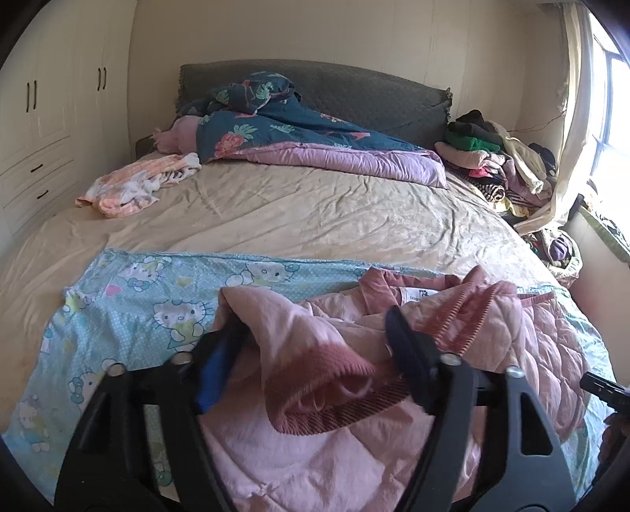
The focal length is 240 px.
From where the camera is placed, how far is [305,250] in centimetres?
51.9

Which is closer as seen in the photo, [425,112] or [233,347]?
[233,347]

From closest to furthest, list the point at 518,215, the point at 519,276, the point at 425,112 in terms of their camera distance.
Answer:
the point at 519,276 → the point at 518,215 → the point at 425,112

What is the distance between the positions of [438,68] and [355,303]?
7.391ft

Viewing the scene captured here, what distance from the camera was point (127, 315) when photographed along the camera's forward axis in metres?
0.30

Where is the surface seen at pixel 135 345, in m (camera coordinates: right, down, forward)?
(-0.267, 0.141, 0.267)

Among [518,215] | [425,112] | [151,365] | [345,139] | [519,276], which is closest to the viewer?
[151,365]

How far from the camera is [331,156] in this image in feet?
3.25

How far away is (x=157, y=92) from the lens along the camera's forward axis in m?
1.52

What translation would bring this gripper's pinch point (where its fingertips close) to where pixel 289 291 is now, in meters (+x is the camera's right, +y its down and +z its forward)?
(-0.042, 0.033, 0.269)

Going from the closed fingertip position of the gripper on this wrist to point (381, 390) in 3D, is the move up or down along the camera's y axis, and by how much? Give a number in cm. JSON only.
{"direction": "down", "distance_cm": 2.3}

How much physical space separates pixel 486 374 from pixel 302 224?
0.57 metres

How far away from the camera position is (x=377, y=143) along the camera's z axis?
3.532 ft

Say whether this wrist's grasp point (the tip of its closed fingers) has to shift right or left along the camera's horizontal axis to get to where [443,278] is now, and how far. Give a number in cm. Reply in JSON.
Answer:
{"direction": "right", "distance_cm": 25.4}

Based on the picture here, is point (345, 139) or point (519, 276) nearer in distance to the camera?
point (519, 276)

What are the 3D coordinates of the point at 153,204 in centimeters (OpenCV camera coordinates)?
(-51.1, -14.5, 63.7)

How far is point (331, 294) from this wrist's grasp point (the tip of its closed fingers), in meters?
0.25

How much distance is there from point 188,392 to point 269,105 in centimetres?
136.6

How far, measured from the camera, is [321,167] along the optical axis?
40.45 inches

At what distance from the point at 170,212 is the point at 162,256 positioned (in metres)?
0.24

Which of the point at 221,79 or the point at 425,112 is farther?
the point at 425,112

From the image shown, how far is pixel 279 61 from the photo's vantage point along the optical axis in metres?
1.43

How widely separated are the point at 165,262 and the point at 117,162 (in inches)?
88.46

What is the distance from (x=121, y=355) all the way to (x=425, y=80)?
7.940 feet

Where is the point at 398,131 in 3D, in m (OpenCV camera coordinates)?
(0.635, -0.898, 1.599)

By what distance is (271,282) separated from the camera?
414mm

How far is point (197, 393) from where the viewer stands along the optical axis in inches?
2.23
